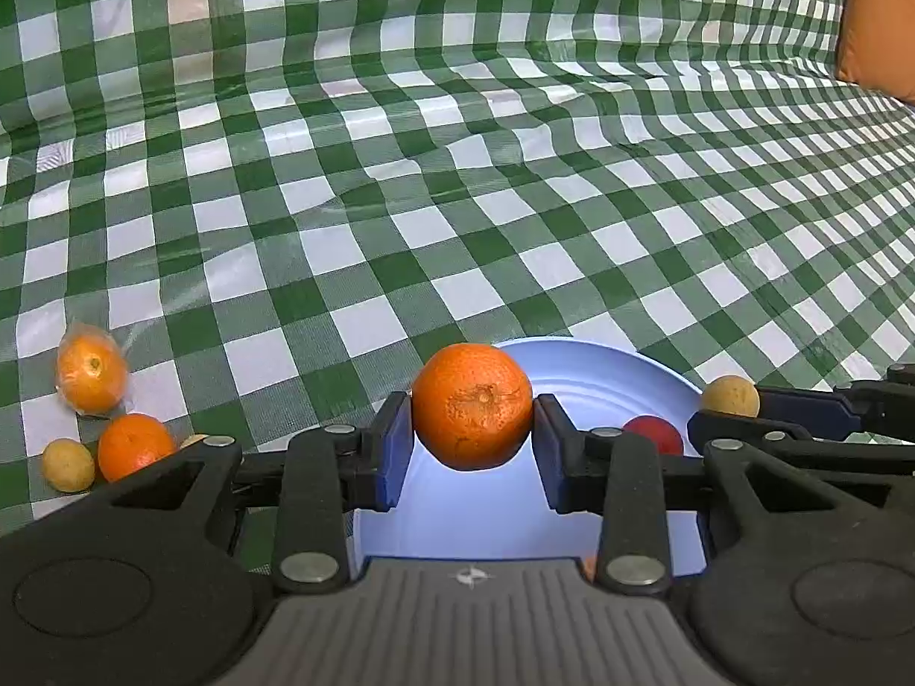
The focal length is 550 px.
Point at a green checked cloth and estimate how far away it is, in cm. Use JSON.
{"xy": [302, 86], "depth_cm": 43.2}
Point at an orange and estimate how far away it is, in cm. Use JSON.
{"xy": [472, 395], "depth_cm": 14.3}
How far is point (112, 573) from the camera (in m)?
0.05
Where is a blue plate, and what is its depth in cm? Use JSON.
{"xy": [475, 516], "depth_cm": 23.1}
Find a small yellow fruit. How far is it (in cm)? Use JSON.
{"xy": [65, 459], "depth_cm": 18.7}
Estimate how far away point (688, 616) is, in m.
0.05
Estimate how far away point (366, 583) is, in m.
0.06
